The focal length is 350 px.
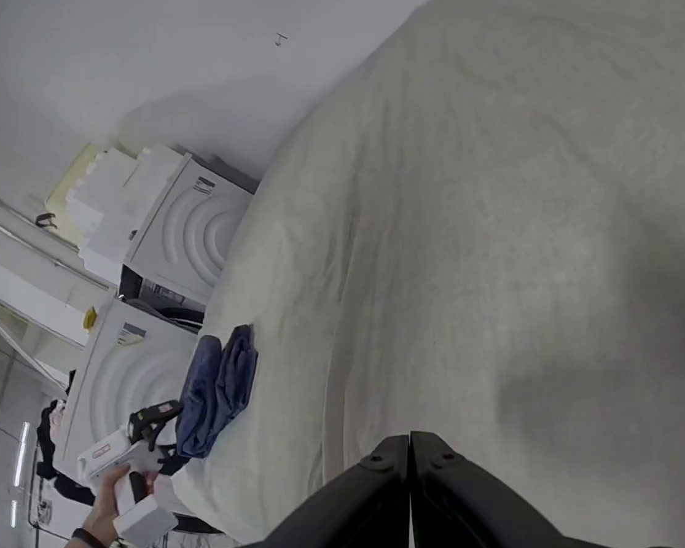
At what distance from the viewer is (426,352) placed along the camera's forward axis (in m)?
0.21

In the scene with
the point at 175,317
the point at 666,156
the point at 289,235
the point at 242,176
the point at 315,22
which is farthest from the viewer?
the point at 242,176

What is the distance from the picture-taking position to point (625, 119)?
0.14 meters

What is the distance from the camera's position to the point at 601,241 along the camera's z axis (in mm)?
137

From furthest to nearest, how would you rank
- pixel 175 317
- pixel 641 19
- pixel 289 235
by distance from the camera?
pixel 175 317
pixel 289 235
pixel 641 19

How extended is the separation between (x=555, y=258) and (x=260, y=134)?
1413mm

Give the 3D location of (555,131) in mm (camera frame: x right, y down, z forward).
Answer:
(136, -98, 189)

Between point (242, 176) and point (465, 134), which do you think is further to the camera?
point (242, 176)

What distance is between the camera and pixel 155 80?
1.18 metres

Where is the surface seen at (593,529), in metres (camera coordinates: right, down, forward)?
(0.093, 0.103, 0.087)

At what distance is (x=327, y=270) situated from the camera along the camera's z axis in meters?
0.39

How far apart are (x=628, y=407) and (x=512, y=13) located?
1.386 feet

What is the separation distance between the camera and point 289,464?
29.7 cm

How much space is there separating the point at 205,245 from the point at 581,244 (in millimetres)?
1272

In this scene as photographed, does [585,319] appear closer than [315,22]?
Yes

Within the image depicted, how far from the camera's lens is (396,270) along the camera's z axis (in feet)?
0.92

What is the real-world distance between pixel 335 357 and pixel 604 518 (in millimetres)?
241

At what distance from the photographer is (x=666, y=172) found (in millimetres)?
114

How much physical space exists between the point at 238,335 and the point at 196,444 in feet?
0.64

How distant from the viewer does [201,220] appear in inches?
50.56

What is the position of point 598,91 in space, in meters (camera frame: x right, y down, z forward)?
(0.161, -0.125, 0.166)

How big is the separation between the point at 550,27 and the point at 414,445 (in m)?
0.35

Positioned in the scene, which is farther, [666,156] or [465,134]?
[465,134]
